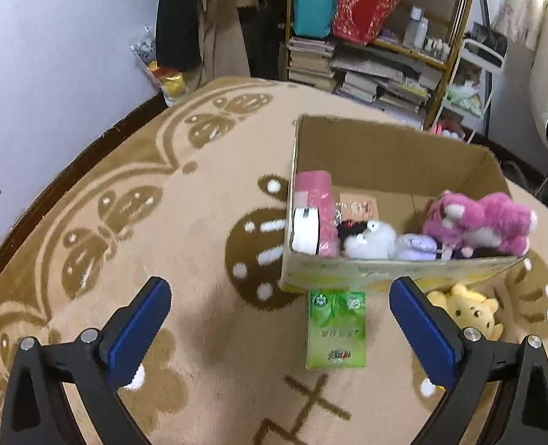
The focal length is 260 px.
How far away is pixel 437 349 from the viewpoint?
0.215 ft

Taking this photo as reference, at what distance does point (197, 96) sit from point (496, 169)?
55.1 centimetres

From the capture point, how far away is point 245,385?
21.2 cm

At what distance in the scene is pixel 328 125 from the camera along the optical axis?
242mm

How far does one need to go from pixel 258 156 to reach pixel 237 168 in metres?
0.037

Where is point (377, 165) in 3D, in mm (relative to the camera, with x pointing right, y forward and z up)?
(122, 285, 66)

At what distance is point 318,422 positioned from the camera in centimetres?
19.1

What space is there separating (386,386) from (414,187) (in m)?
0.248

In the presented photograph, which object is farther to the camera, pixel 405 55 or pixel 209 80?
pixel 209 80

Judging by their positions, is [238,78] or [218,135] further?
[238,78]

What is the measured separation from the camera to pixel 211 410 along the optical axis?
0.195 m

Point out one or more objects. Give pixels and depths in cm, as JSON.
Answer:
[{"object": "beige patterned rug", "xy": [158, 249], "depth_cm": 28.2}, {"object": "pink plush bear", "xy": [483, 224], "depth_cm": 17.6}, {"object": "white fluffy toy", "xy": [371, 241], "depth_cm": 25.1}, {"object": "shelf", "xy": [386, 34], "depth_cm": 79.4}, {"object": "green tissue pack", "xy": [337, 330], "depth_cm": 21.6}, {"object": "yellow bear plush", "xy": [470, 308], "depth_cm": 20.4}]

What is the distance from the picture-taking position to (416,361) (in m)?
0.219

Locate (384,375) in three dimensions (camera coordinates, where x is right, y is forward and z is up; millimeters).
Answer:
(110, 214, -158)

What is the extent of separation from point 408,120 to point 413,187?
88.7 centimetres

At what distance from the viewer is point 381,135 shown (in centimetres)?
24.4

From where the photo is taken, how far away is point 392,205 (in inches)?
12.43

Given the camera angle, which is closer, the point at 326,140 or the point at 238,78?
the point at 326,140
